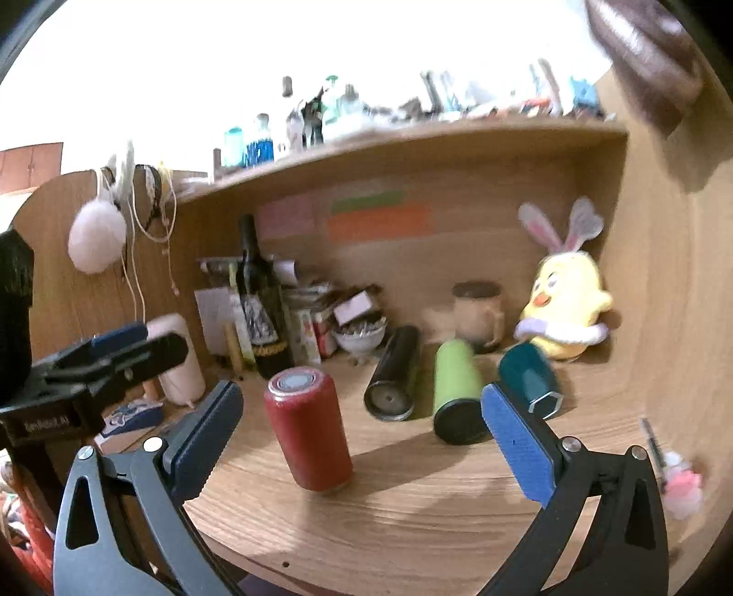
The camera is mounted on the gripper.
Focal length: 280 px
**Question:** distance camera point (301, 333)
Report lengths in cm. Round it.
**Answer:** 54 cm.

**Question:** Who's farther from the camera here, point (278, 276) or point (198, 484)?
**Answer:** Point (278, 276).

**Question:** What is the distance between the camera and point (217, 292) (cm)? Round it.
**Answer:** 52 cm.

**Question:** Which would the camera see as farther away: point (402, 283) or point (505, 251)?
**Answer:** Point (402, 283).

